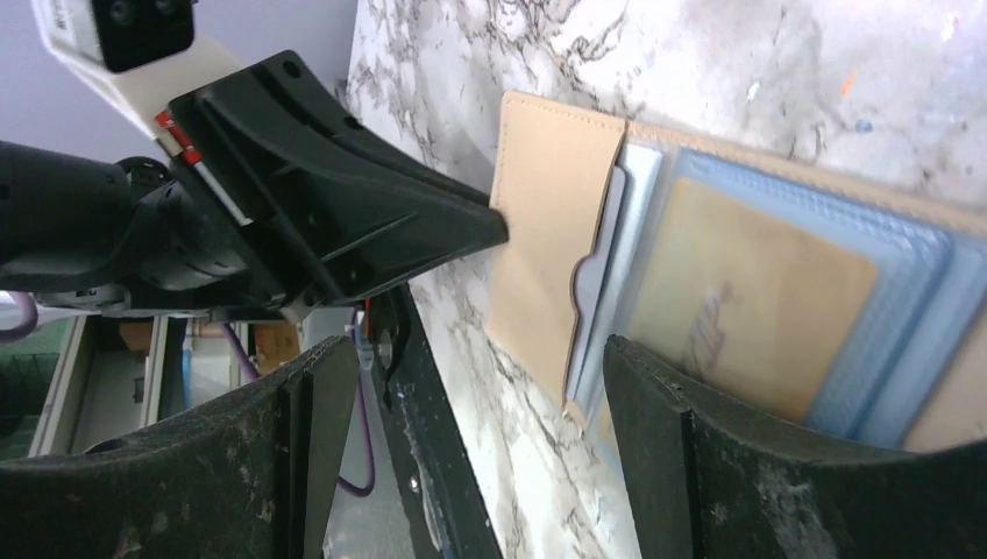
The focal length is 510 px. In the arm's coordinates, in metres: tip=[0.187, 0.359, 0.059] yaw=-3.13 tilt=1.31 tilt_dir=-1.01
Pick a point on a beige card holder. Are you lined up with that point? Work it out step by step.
Beige card holder: pixel (563, 140)
Spot straight below the gripper: (592, 343)
Gap right in the picture ≈ 0.004 m
Gap up in the picture ≈ 0.067 m
Picture right, in the arm's axes = (cos(yaw), sin(yaw)) = (cos(-3.13), sin(-3.13)) = (-1.000, -0.012)
Picture up, in the arm's axes = (-sin(yaw), cos(yaw)) = (0.012, -1.000)
Move = gap right × picture right + gap up × picture up = 0.004 × (-1.000, -0.012) + 0.067 × (0.012, -1.000) = (-0.003, -0.067) m
New position = tip + move = (0.187, 0.359) + (-0.003, -0.067) = (0.184, 0.292) m
Length of the move = √((-0.003)² + (-0.067)²) = 0.067 m
Lined up (within 0.02 m)? 0.067 ≥ 0.02, so no
